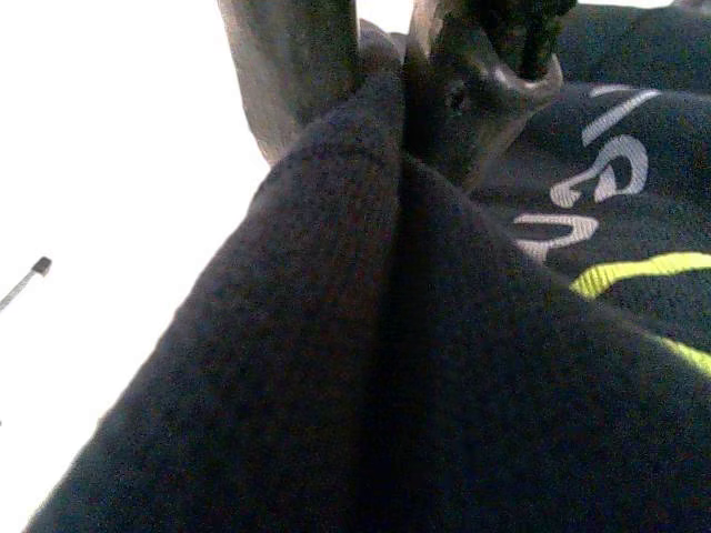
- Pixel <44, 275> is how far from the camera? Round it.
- 84 centimetres
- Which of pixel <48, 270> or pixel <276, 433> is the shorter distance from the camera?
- pixel <276, 433>
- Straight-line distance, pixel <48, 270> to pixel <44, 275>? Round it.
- 2 centimetres
